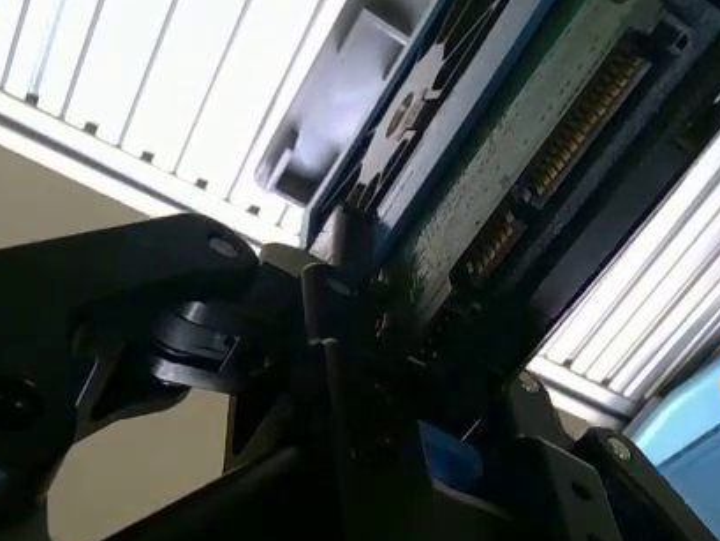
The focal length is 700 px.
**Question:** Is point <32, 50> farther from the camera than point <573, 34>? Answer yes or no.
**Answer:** yes

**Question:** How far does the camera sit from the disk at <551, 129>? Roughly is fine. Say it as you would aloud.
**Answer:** eleven centimetres

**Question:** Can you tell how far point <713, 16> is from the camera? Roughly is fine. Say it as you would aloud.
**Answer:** ten centimetres

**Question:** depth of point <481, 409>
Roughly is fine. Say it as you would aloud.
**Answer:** twelve centimetres

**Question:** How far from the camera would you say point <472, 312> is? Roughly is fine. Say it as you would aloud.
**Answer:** twelve centimetres

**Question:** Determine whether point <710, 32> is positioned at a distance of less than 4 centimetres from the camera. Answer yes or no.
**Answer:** no

